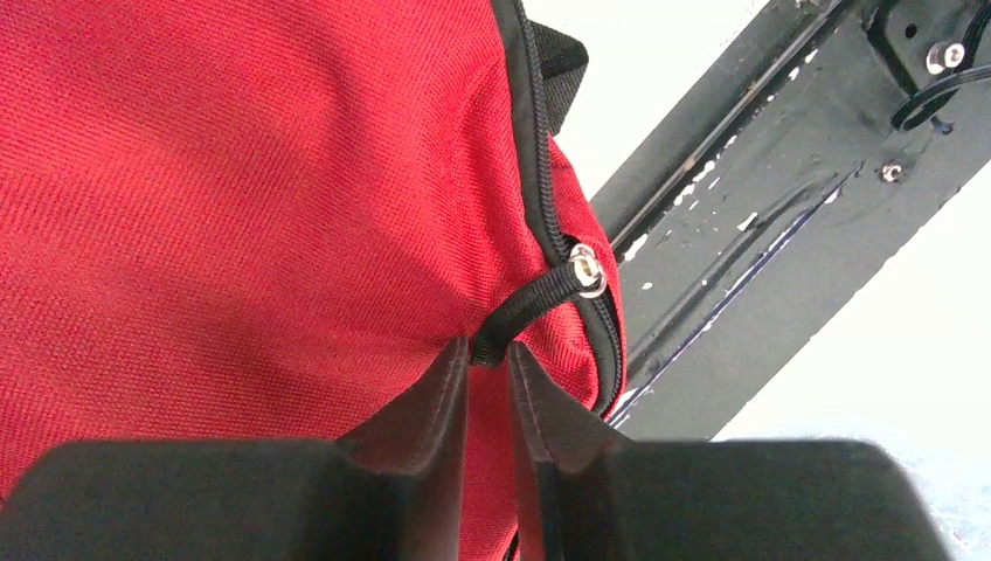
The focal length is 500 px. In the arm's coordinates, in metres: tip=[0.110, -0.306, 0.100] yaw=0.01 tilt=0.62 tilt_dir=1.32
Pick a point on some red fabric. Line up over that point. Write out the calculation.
Red fabric: pixel (263, 227)
Going straight down, the gripper lands at: (490, 349)
Error right in the picture ~ -0.058 m
Error up in the picture ~ 0.039 m
Picture right, in the arm's axes = (cos(yaw), sin(yaw)) = (cos(0.01), sin(0.01)) = (1.000, 0.010)
Picture up, in the arm's axes = (-sin(yaw), cos(yaw)) = (-0.010, 1.000)
Move = error right * picture right + error up * picture up = -0.058 * (1.000, 0.010) + 0.039 * (-0.010, 1.000) = (-0.058, 0.038) m
New position = tip + move = (0.110, -0.306) + (-0.058, 0.038) = (0.052, -0.268) m
Length of the move = sqrt((-0.058)**2 + 0.038**2) = 0.069 m
Lined up already (within 0.02 m)? 0.069 >= 0.02, so no
